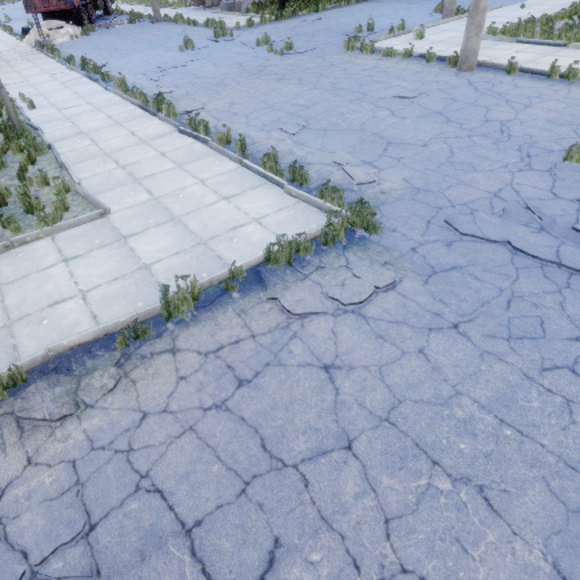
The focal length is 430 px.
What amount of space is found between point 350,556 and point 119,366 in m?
3.01

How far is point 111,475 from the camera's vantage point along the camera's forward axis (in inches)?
150

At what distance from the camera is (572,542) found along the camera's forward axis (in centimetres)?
349

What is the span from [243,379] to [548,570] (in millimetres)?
2831

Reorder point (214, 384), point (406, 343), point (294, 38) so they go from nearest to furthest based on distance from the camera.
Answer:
point (214, 384), point (406, 343), point (294, 38)

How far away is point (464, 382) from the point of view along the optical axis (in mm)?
4587

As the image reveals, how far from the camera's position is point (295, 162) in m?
7.84

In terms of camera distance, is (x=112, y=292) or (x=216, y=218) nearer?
(x=112, y=292)

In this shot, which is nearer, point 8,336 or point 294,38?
point 8,336

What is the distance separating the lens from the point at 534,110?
10.3 meters

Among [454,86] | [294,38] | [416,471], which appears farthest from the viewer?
[294,38]

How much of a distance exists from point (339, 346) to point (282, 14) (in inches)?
950

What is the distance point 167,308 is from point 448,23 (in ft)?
64.2

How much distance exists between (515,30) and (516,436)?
16491mm

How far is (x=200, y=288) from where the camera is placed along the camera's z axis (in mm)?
5499

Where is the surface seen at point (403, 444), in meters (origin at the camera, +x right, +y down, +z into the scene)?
(0.99, 1.39, 4.07)

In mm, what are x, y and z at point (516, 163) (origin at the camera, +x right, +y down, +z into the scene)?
(4050, -2326, 8289)

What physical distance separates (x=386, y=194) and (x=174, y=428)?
17.7ft

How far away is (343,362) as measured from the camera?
479 centimetres

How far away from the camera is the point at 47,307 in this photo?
5572 millimetres

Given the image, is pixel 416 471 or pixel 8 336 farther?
pixel 8 336

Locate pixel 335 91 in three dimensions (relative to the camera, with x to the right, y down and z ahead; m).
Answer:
(1.24, -5.76, 12.41)

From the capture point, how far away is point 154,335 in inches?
202
